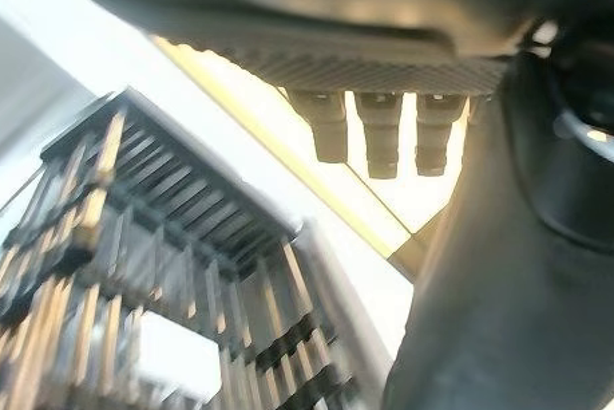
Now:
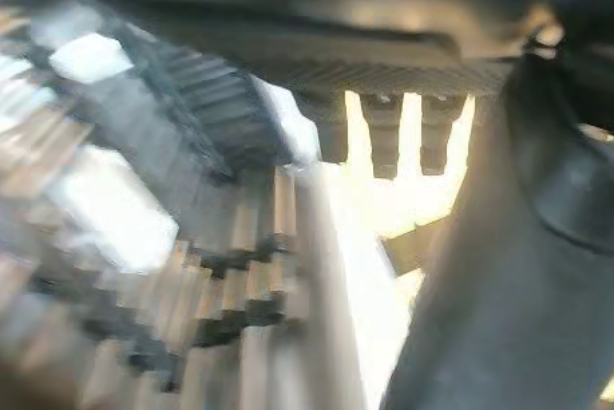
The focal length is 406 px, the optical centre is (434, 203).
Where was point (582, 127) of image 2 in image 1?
on the gripper
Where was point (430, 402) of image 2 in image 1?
on the gripper
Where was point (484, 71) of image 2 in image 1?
on the gripper
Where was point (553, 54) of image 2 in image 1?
on the gripper
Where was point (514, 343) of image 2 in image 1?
on the gripper
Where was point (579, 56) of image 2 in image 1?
on the gripper
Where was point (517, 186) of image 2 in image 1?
on the gripper
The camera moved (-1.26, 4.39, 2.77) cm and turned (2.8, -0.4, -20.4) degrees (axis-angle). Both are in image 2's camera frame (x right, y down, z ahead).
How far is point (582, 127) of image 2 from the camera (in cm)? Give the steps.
Match in image 1: it moves with the camera, so can't triangulate
Depth by eye ≈ 5.1 cm
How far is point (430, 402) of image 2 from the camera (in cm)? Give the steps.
Match in image 1: it moves with the camera, so can't triangulate
Depth by eye ≈ 7.7 cm
